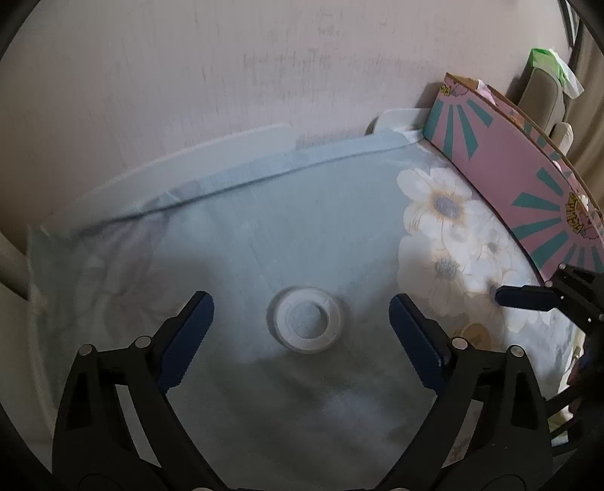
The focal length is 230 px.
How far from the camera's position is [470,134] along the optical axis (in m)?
0.203

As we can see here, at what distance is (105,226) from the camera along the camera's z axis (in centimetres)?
17.9

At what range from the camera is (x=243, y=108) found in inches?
6.89

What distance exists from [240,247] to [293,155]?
4.43 inches

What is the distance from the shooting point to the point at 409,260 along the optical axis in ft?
0.604

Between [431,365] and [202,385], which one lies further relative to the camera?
[202,385]

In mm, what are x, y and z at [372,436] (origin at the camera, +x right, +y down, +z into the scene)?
(49, 135, 113)

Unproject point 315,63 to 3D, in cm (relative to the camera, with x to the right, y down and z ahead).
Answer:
(1.2, -16.1, 16.8)

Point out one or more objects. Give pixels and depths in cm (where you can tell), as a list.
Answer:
- pale blue cloth (234, 234): 18.8 cm
- plain pale wall (189, 75): 13.1 cm
- white ring (307, 320)
- pink cardboard box (505, 166)

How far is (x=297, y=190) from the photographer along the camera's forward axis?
0.214 metres

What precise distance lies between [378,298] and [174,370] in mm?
147

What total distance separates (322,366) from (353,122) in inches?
9.65

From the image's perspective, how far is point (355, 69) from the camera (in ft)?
0.613

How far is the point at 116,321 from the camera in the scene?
13.8 cm

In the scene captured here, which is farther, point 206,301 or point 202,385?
point 202,385

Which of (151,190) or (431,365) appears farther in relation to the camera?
(151,190)

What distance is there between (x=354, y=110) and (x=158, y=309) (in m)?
0.270

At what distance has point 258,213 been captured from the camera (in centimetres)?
19.9
